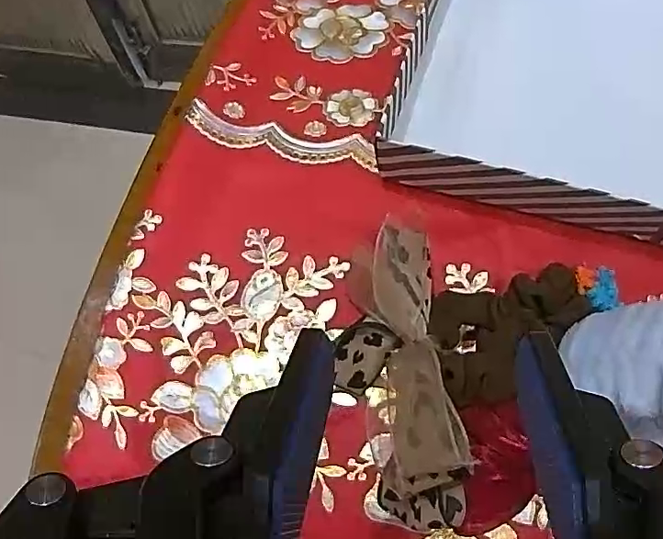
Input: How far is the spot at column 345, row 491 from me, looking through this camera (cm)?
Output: ~23.9 centimeters
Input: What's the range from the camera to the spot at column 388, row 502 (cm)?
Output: ~22.6 centimeters
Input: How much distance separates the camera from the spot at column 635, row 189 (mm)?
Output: ~274 millimeters
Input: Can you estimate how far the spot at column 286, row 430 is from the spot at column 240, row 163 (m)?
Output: ~0.237 meters
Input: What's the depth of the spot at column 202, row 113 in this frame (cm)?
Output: ~31.3 centimeters
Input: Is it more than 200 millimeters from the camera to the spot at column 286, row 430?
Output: No
